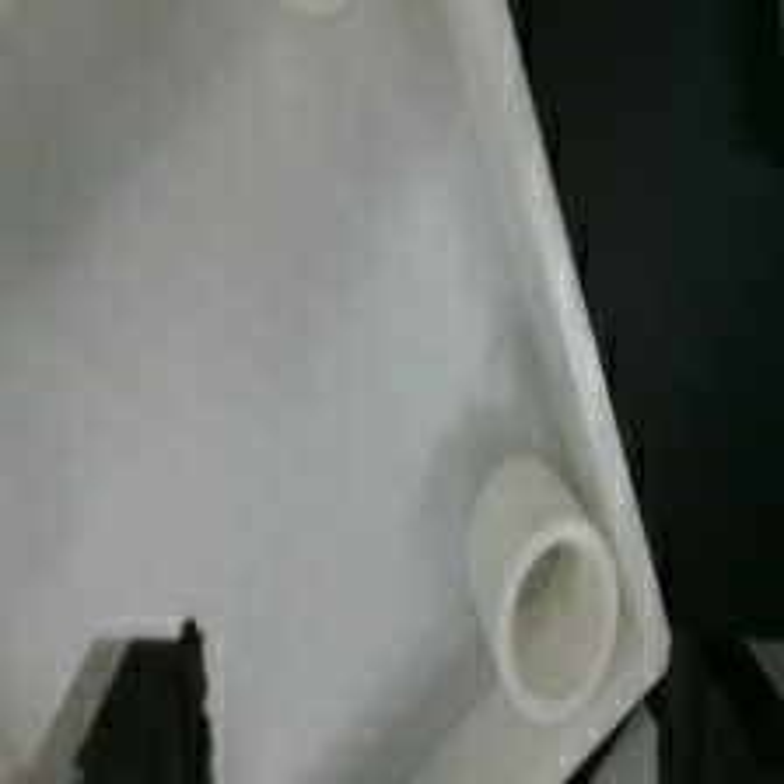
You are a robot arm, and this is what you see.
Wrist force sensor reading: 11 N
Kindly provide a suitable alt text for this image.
A hollow white cylinder stands in the corner of a rimmed white surface.
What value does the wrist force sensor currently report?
The wrist force sensor reports 11 N.
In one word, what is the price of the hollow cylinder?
Unknown
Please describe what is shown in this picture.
The picture shows a close view of a white panel with a raised rim and a hollow white cylinder standing near one of its corners, with dark areas beyond the edge.
Could you estimate how far the corner socket at (554, 603) is from the camera? Tell me briefly.
Around 167 mm.
